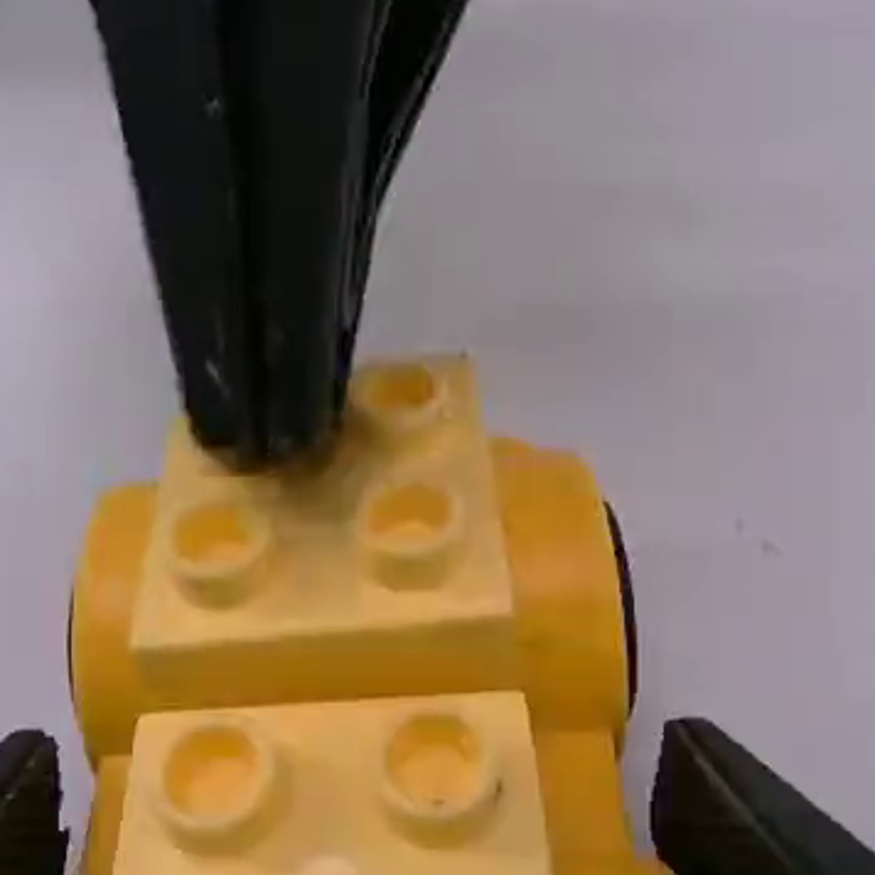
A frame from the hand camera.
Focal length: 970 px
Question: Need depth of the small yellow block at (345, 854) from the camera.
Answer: 71 mm.

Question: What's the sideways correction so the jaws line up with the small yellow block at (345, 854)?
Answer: Left 2 mm.

